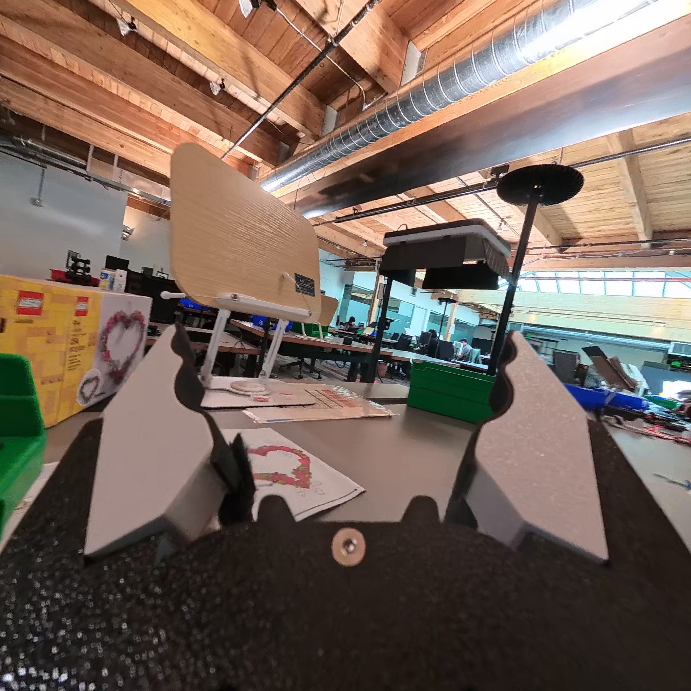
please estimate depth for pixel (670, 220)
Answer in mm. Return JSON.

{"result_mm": 4344}

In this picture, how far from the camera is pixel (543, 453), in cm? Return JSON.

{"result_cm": 7.0}

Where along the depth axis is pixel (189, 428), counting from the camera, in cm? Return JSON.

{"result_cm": 7.5}

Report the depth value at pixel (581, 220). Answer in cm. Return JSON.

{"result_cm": 486.2}

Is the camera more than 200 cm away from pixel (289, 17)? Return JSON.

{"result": true}

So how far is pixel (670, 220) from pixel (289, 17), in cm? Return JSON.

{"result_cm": 573.5}

